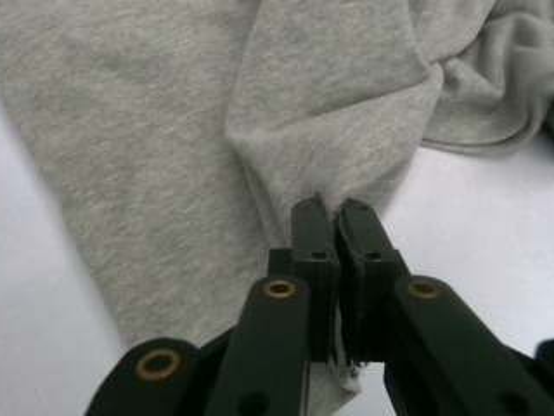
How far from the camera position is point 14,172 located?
13.6cm

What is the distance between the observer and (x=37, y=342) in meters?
0.119

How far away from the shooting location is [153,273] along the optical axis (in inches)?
5.16

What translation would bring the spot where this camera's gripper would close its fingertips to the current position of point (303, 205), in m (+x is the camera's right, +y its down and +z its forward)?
(-0.007, -0.008, -0.011)

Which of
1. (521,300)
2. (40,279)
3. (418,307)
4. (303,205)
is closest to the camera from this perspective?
(418,307)

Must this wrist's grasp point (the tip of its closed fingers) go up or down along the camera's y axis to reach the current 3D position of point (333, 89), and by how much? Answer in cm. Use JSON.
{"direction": "up", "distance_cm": 5.4}

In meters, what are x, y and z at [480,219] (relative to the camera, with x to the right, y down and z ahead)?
(0.093, 0.005, 0.167)

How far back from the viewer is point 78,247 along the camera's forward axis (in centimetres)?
13.1

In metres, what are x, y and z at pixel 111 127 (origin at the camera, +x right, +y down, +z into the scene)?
(-0.062, -0.030, 0.144)

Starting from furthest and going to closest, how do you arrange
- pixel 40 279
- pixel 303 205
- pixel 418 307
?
pixel 40 279 → pixel 303 205 → pixel 418 307

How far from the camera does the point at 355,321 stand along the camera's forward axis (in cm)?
7.8

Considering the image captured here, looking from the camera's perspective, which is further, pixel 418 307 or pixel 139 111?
pixel 139 111

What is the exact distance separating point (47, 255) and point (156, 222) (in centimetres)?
3.6

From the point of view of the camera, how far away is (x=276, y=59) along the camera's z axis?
145 mm

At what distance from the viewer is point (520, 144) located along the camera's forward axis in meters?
0.177

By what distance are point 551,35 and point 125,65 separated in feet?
0.706

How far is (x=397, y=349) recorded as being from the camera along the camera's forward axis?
71 mm

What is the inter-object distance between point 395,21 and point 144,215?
0.128m

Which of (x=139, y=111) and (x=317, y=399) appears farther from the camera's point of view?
(x=139, y=111)

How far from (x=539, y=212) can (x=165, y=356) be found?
18.6 centimetres

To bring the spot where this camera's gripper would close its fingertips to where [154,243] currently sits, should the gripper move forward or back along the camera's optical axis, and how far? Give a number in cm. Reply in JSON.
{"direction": "forward", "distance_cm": 2.1}

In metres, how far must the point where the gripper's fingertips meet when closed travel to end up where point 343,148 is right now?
0.028

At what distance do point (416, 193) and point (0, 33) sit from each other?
0.184 m

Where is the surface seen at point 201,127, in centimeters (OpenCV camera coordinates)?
(-2.9, -3.1, 14.6)

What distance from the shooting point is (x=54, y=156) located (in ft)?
0.456

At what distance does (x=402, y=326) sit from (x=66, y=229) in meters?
0.117

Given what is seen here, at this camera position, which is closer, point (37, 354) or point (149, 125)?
point (37, 354)
